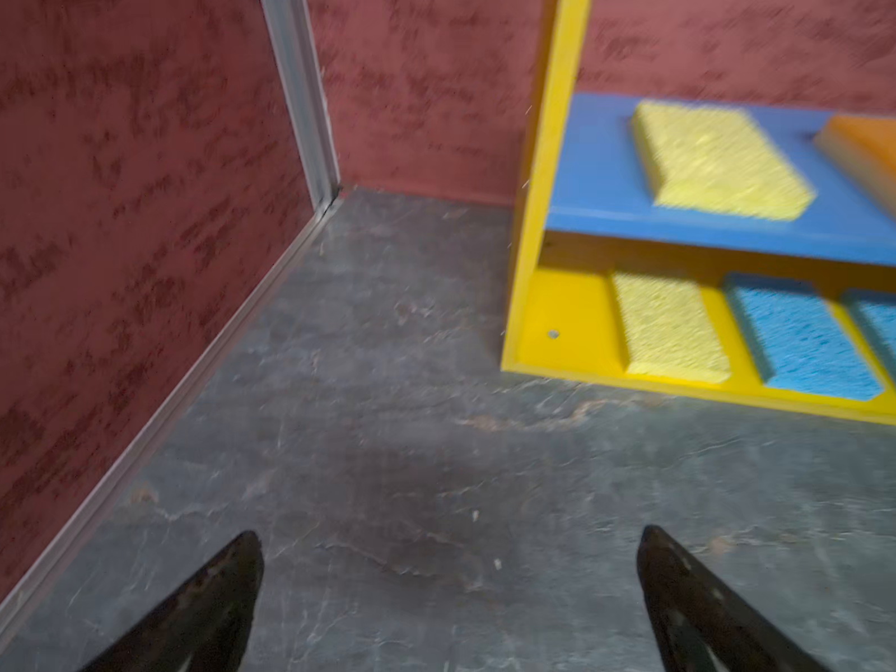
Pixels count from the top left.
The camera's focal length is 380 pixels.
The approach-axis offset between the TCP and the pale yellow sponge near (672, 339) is 21.3 centimetres.
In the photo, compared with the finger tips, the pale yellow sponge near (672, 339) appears higher.
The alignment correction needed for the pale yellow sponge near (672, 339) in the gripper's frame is 18.3 centimetres right and 5.7 centimetres down.
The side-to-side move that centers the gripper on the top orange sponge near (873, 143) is 26.2 centimetres right.
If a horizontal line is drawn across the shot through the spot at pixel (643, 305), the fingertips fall below it.
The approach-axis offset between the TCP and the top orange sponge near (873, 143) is 19.5 centimetres.
